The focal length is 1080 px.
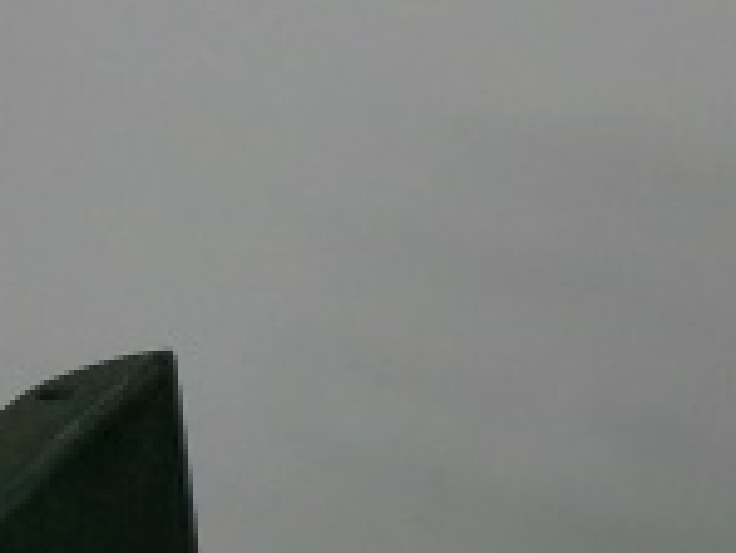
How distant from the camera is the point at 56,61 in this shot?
8.44 inches

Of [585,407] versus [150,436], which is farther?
[585,407]

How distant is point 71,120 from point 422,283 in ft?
0.241

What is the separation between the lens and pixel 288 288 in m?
0.176

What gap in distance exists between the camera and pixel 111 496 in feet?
0.273

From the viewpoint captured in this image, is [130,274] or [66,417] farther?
[130,274]

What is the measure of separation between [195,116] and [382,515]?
86 millimetres

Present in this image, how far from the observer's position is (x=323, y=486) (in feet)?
0.507

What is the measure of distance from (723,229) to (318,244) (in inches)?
2.63

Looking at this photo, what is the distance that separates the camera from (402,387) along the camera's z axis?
163 mm

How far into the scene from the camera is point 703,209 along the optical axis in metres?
0.175

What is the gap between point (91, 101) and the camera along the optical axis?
8.14 inches

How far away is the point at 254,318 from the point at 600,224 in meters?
0.058

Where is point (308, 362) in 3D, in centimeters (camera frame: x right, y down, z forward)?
(-0.8, 1.3, 16.7)

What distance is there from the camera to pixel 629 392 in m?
0.156

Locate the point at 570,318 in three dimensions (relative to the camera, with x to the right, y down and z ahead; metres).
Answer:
(0.032, 0.007, 0.166)

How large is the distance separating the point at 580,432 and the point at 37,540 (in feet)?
0.313

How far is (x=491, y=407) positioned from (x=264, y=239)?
49 millimetres

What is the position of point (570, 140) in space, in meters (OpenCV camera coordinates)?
(0.036, -0.024, 0.187)

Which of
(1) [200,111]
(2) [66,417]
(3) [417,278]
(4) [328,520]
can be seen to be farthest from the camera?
(1) [200,111]

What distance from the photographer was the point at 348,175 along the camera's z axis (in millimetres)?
189

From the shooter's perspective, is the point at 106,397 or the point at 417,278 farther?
the point at 417,278

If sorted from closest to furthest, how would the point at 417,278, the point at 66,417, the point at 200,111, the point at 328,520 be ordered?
1. the point at 66,417
2. the point at 328,520
3. the point at 417,278
4. the point at 200,111
